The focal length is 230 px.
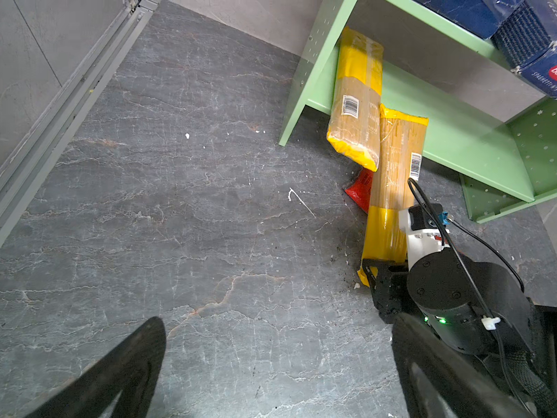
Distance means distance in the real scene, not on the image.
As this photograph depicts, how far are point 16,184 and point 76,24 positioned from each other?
0.972 ft

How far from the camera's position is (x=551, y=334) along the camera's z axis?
0.195 metres

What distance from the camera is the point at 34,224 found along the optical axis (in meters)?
0.296

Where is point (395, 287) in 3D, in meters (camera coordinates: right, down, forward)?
(0.149, 0.092, 0.298)

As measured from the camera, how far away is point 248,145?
43.8cm

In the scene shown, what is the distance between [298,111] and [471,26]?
221mm

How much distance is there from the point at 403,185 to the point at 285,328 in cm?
26.0

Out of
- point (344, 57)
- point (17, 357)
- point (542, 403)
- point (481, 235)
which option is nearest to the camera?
point (542, 403)

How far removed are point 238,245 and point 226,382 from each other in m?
0.162

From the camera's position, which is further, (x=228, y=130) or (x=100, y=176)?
(x=228, y=130)

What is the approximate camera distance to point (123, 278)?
0.305m

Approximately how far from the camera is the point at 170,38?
47.8 cm

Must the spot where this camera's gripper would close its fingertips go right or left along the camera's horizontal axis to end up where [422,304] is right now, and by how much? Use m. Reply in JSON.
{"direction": "right", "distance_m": 0.120}

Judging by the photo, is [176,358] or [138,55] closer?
[176,358]

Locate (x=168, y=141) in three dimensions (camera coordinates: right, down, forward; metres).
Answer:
(-0.185, -0.106, 0.391)

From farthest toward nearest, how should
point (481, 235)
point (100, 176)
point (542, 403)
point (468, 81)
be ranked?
point (468, 81) > point (481, 235) > point (100, 176) > point (542, 403)

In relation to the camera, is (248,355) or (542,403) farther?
(248,355)

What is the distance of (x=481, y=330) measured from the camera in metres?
0.181

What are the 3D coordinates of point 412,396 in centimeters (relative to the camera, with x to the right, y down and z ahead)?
(4.7, 6.2, 8.5)

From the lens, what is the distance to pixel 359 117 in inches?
12.60

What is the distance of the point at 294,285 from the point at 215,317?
4.81 inches

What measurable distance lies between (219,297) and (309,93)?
0.992 feet

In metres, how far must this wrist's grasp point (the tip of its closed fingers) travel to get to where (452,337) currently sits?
0.185

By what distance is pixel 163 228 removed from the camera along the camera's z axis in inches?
13.41

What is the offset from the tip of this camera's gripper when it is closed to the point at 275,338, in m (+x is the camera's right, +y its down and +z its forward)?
(-0.004, 0.121, 0.238)

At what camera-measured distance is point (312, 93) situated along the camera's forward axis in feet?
1.168

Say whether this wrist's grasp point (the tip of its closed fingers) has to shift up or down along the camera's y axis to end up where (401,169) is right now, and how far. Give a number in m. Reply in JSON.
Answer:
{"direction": "up", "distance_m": 0.103}
